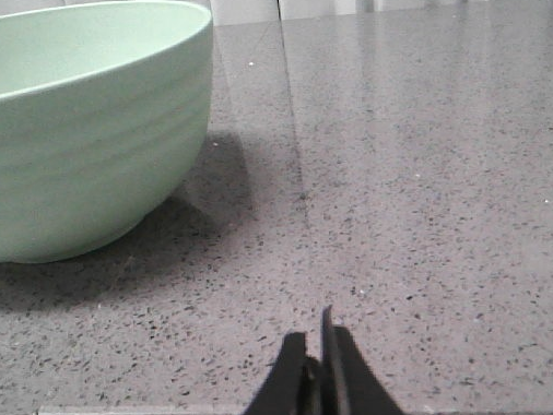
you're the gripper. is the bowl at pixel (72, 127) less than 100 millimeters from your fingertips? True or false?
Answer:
False.
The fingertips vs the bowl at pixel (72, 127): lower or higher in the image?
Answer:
Lower.
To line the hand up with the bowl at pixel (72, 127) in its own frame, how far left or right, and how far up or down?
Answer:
90 millimeters to the left; 34 millimeters up.
